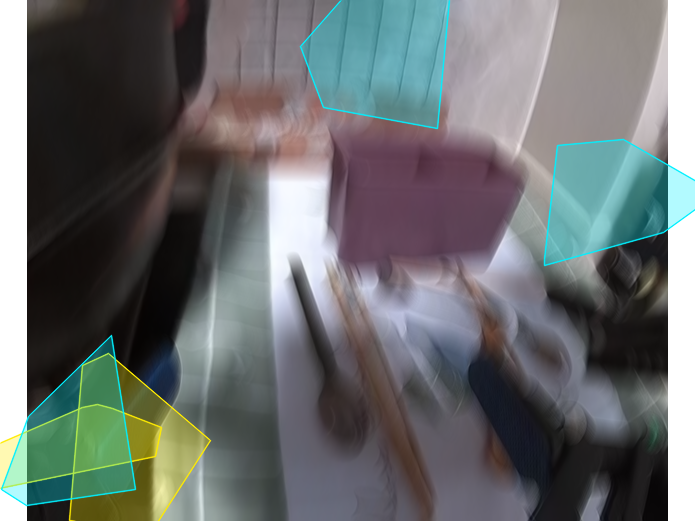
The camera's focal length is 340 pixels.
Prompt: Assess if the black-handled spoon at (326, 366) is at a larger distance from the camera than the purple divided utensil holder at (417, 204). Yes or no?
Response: No

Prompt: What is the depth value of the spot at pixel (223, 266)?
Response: Approx. 0.282 m

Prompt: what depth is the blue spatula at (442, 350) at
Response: Approx. 0.268 m

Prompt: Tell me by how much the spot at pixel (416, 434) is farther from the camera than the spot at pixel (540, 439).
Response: Approx. 0.148 m

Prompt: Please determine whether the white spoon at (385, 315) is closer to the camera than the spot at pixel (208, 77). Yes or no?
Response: Yes

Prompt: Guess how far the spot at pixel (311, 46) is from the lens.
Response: Approx. 0.341 m

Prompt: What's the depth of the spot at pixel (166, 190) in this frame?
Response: Approx. 0.156 m

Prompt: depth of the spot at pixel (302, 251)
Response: Approx. 0.329 m

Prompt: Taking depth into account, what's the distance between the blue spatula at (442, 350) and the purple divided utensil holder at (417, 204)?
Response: Approx. 0.122 m

